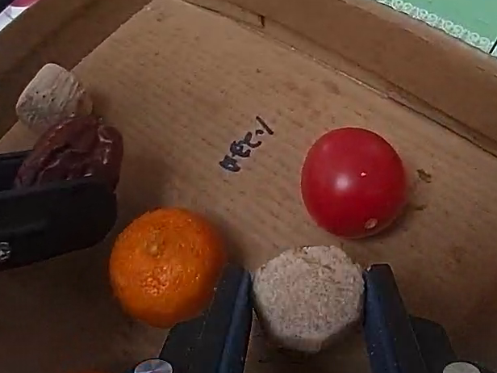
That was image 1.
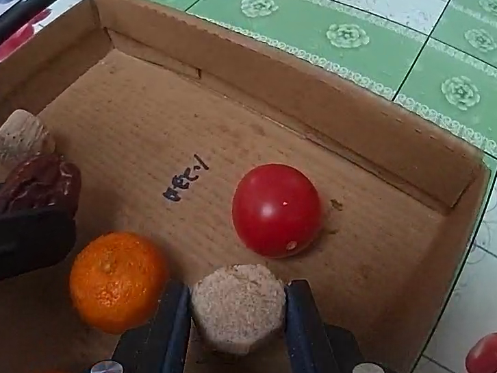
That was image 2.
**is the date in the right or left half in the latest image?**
left

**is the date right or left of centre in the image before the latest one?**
left

